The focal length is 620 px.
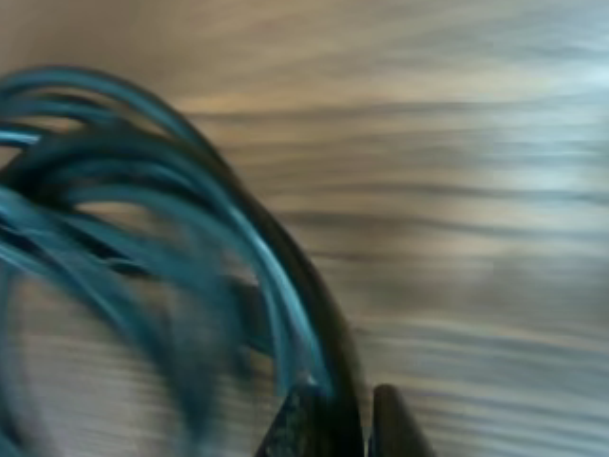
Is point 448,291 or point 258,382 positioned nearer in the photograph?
point 448,291

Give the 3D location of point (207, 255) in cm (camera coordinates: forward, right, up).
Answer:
(18.7, -2.8, -0.8)

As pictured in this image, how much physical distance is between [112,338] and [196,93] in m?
0.089

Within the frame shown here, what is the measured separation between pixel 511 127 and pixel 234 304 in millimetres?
93

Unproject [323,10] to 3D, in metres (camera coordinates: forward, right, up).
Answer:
(0.169, 0.005, 0.061)

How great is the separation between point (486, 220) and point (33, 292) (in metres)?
0.171

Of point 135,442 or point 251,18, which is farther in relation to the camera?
point 135,442

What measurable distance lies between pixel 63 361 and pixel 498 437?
156mm

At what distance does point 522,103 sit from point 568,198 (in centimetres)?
2.6

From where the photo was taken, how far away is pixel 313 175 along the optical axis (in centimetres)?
17.5

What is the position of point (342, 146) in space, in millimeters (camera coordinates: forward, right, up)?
(170, 11, 23)

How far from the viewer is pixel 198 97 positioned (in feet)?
0.632

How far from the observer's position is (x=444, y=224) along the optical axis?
0.158 meters

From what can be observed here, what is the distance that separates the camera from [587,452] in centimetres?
14.7

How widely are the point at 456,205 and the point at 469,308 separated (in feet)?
0.088

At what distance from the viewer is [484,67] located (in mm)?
149

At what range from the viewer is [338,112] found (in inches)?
6.68

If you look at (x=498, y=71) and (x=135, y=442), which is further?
(x=135, y=442)

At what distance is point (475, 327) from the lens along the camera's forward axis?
0.157m

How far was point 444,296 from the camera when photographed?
160 mm

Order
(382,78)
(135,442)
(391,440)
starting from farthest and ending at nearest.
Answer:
(135,442), (382,78), (391,440)

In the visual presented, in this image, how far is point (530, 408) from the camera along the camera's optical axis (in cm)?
15.2

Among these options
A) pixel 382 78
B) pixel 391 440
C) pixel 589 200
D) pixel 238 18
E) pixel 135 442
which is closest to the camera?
pixel 391 440
